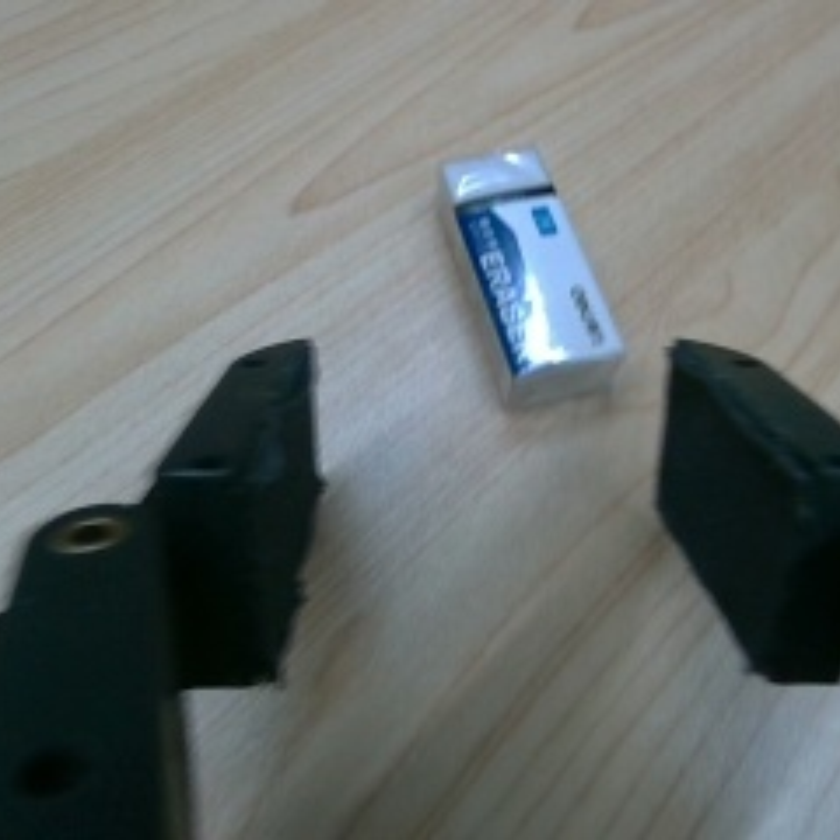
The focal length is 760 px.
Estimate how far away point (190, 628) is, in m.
0.076
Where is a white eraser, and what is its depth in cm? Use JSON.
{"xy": [516, 246], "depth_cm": 12.2}
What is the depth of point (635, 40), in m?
0.162
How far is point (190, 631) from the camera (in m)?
0.076
